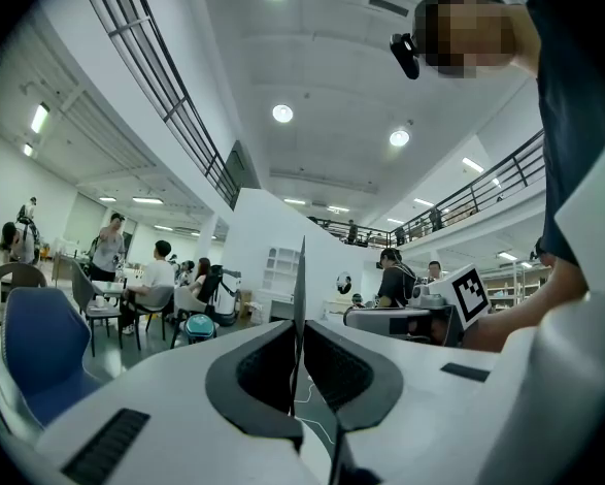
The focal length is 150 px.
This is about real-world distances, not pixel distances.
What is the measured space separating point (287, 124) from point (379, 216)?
21.663ft

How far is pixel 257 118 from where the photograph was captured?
437.3 cm

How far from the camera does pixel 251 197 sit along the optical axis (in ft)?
15.913

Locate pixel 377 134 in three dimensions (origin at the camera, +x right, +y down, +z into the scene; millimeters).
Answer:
(2587, -3704, 4450)

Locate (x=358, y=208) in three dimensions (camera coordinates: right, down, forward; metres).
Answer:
(3.545, -2.144, 9.520)

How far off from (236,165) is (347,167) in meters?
5.207

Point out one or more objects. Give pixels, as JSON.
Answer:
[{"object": "tea bag", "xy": [300, 284]}]

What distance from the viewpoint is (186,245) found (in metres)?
6.727

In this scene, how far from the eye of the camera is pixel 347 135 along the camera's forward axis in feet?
15.823

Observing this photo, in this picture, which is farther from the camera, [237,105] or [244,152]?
[244,152]

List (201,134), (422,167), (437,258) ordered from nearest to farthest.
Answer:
1. (201,134)
2. (437,258)
3. (422,167)

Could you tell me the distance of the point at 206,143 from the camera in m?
2.986

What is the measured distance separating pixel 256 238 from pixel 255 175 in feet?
11.149

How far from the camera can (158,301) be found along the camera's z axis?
1358 mm

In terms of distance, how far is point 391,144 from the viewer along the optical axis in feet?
15.284

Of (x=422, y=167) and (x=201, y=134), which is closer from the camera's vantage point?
(x=201, y=134)

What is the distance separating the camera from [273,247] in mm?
4449

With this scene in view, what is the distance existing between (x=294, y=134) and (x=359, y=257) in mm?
4988
